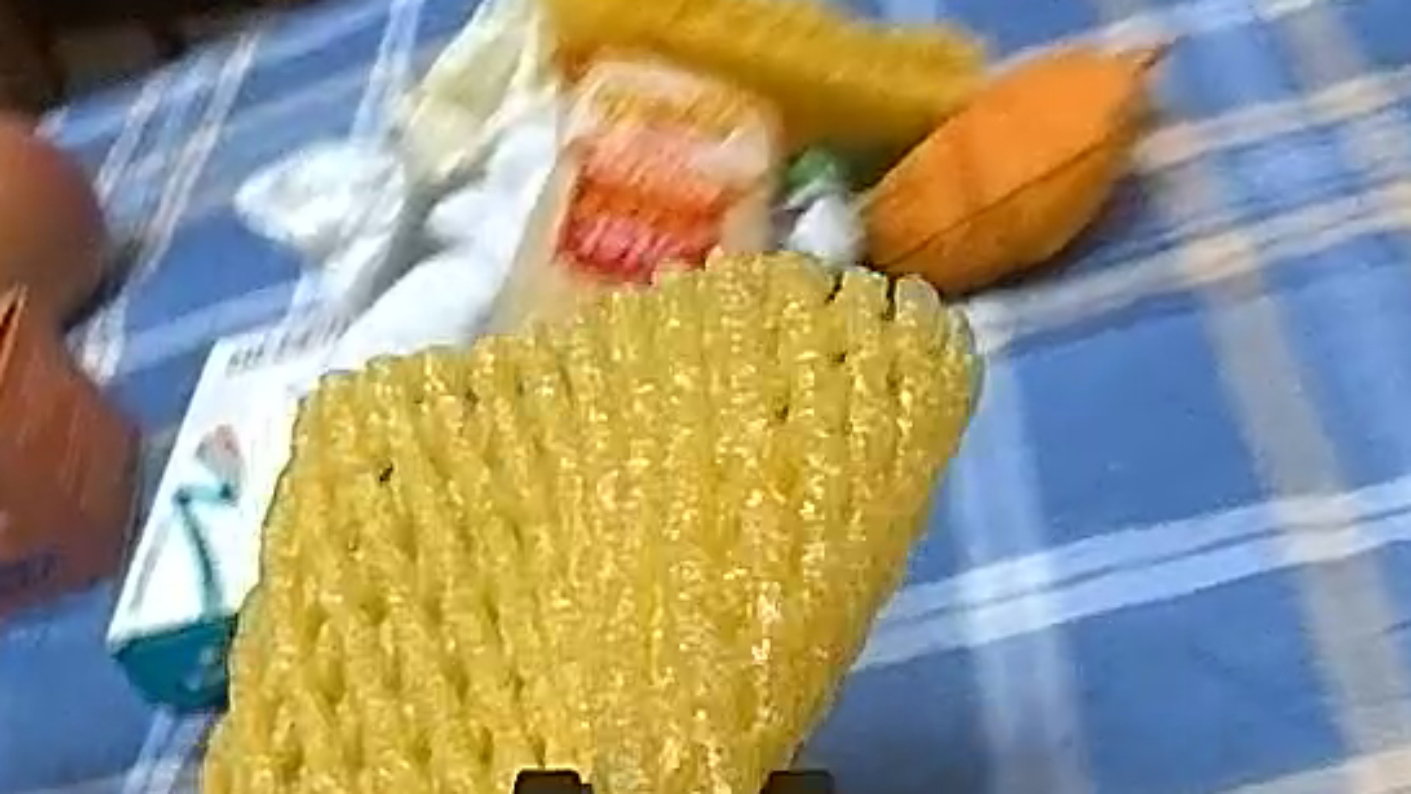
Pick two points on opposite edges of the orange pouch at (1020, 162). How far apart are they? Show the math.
Physical size ~ 3.3 cm
Opposite edges: (962, 104), (1090, 232)
Size in the image = sqrt((1090 - 962)**2 + (232 - 104)**2) = 181 px
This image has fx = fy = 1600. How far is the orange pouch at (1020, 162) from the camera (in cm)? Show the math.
Depth = focal length * physical size / size in the image = 1600 * 3.3 / 181 = 29.2 cm
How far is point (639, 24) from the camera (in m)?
0.290
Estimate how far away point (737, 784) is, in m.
0.127
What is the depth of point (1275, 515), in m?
0.226
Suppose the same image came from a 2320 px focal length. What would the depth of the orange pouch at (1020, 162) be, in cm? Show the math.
Depth = focal length * physical size / size in the image = 2320 * 3.3 / 181 = 42.3 cm
